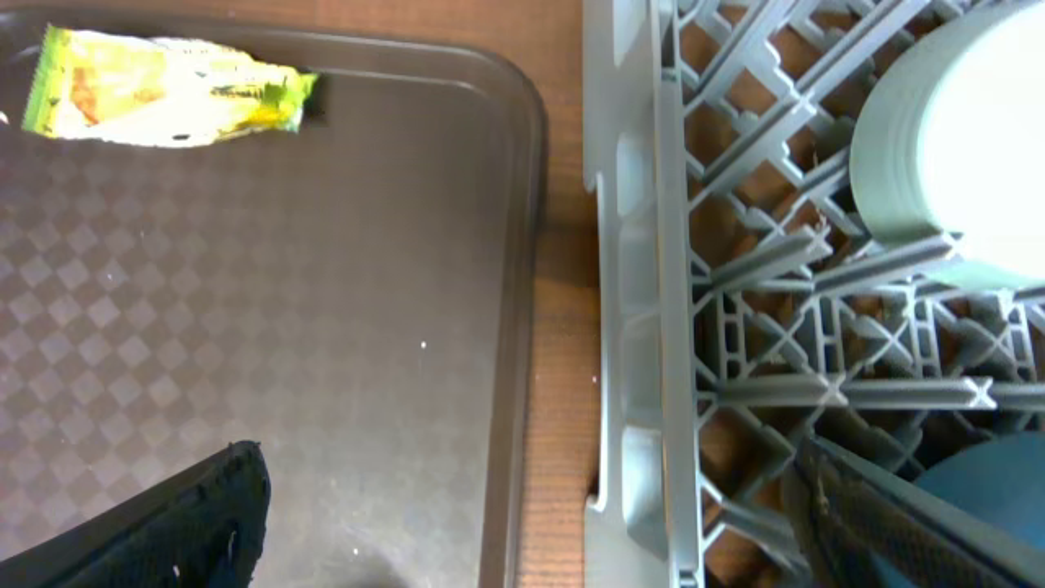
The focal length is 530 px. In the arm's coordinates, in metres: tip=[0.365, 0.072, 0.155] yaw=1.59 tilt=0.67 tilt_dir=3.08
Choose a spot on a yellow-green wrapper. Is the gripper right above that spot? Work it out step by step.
Yellow-green wrapper: pixel (154, 92)
Spot straight below the gripper: (497, 446)
Offset right in the picture ≈ -0.172 m
Offset up in the picture ≈ 0.168 m
Picture right, in the arm's axes = (cos(yaw), sin(yaw)) = (cos(1.59), sin(1.59)) = (-0.019, 1.000)
Picture up, in the arm's axes = (-sin(yaw), cos(yaw)) = (-1.000, -0.019)
Move = offset right × picture right + offset up × picture up = -0.172 × (-0.019, 1.000) + 0.168 × (-1.000, -0.019) = (-0.165, -0.175) m
New position = tip + move = (0.365, 0.072) + (-0.165, -0.175) = (0.200, -0.103) m
Distance to move = √((-0.165)² + (-0.175)²) = 0.241 m
Lined up (within 0.02 m)? 0.241 ≥ 0.02, so no
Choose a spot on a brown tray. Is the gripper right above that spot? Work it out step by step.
Brown tray: pixel (266, 286)
Spot straight below the gripper: (497, 446)
Offset right in the picture ≈ -0.114 m
Offset up in the picture ≈ 0.075 m
Picture right, in the arm's axes = (cos(yaw), sin(yaw)) = (cos(1.59), sin(1.59)) = (-0.019, 1.000)
Picture up, in the arm's axes = (-sin(yaw), cos(yaw)) = (-1.000, -0.019)
Move = offset right × picture right + offset up × picture up = -0.114 × (-0.019, 1.000) + 0.075 × (-1.000, -0.019) = (-0.073, -0.115) m
New position = tip + move = (0.365, 0.072) + (-0.073, -0.115) = (0.292, -0.043) m
Distance to move = √((-0.073)² + (-0.115)²) = 0.136 m
Lined up (within 0.02 m)? 0.136 ≥ 0.02, so no
